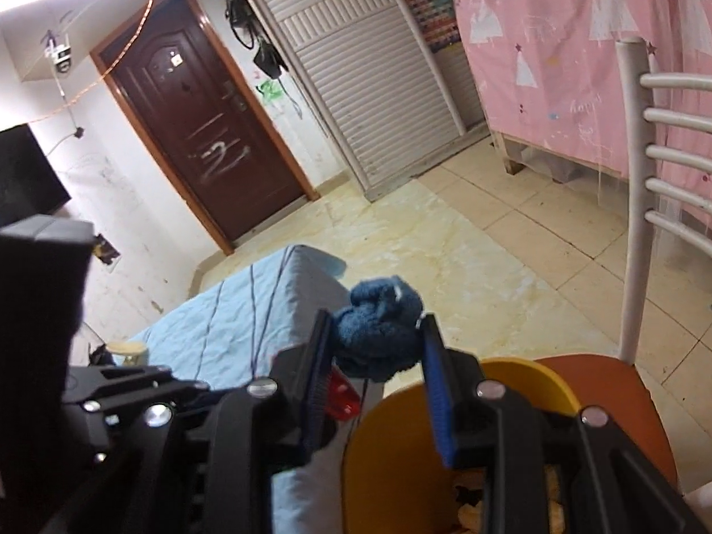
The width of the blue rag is 2.7 cm.
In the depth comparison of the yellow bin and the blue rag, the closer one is the blue rag.
